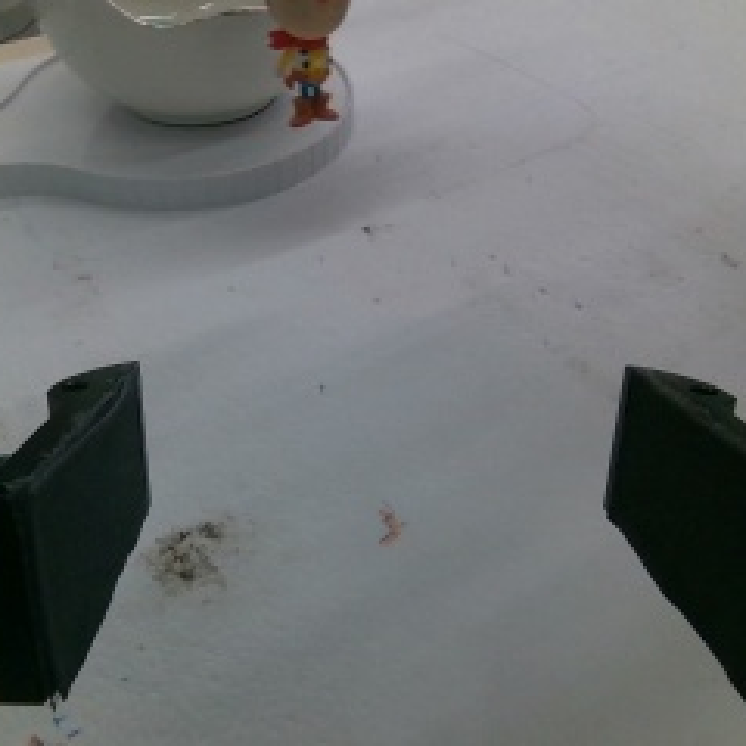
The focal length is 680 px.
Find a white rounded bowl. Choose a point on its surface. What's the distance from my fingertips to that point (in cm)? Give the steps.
Where the fingertips would meet: at (371, 418), depth ≈ 11.4 cm
White rounded bowl: at (163, 60), depth ≈ 27.3 cm
Forward = object depth − fingertip depth = 27.3 − 11.4 = 15.9 cm
Right of the fingertips ≈ -7.1 cm
Down from the fingertips ≈ -13.5 cm
Straight-line distance = √(forward² + right² + down²) = √(15.9² + (-7.1)² + (-13.5)²) = 22.0 cm
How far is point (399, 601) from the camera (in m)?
0.17
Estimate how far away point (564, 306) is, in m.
0.26
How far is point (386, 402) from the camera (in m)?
0.22
